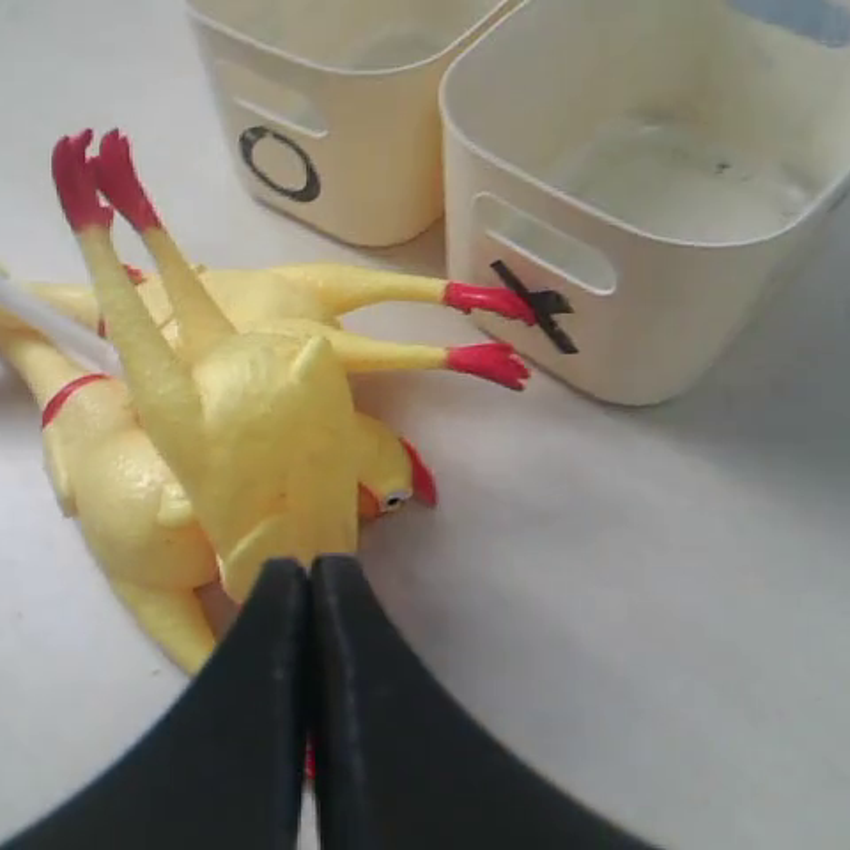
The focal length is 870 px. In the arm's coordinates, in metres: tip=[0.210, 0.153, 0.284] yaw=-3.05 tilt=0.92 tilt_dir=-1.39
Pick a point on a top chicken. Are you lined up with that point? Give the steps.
Top chicken: pixel (259, 427)
Spot straight below the gripper: (370, 835)
Error right in the picture ≈ -0.035 m
Error up in the picture ≈ 0.129 m
Picture right, in the arm's axes = (cos(yaw), sin(yaw)) = (cos(-3.05), sin(-3.05)) = (-0.996, -0.091)
Picture up, in the arm's axes = (-sin(yaw), cos(yaw)) = (0.091, -0.996)
Move = error right × picture right + error up × picture up = -0.035 × (-0.996, -0.091) + 0.129 × (0.091, -0.996) = (0.047, -0.125) m
New position = tip + move = (0.210, 0.153) + (0.047, -0.125) = (0.257, 0.028) m
Distance to move = √(0.047² + (-0.125)²) = 0.134 m
Lined up (within 0.02 m)? 0.134 ≥ 0.02, so no
